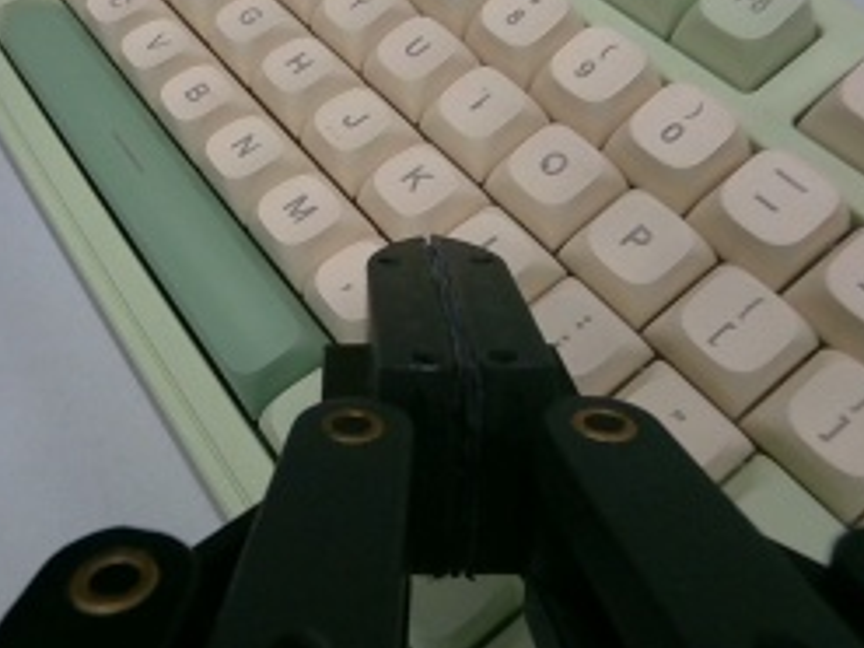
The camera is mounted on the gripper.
the on-screen vertical direction for getting the space bar to the keyboard @ column 323, row 43 is up
In order to be centred horizontally, the space bar would have to be shifted to the right.
